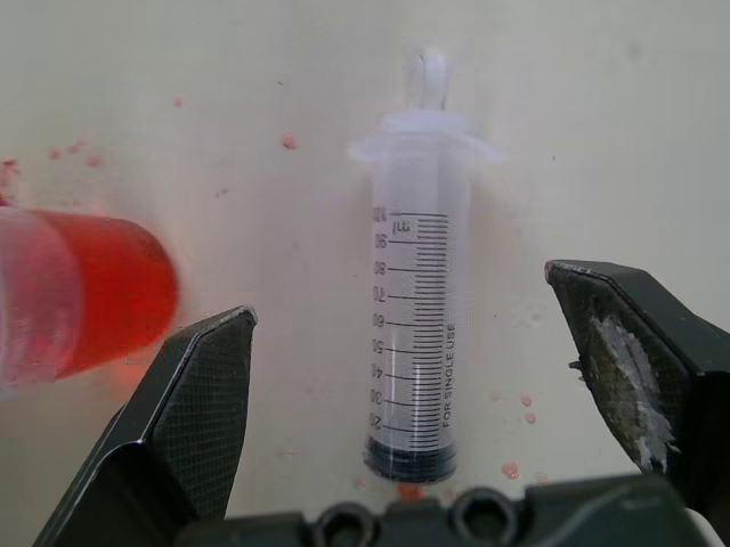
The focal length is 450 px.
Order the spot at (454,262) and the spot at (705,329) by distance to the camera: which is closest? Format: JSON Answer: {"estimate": "spot at (705,329)"}
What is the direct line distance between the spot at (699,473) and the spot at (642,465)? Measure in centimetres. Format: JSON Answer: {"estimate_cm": 1.0}
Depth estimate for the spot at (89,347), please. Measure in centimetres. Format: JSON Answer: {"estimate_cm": 15.1}
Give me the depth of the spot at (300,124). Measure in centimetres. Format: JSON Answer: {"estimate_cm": 18.3}
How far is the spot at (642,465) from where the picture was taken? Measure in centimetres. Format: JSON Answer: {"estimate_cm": 7.1}
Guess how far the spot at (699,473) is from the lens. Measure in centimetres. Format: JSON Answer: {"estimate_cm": 6.2}
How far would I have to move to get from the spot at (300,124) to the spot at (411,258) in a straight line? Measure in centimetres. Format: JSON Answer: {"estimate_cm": 7.7}
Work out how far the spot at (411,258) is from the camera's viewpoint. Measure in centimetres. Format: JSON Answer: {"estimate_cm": 14.8}
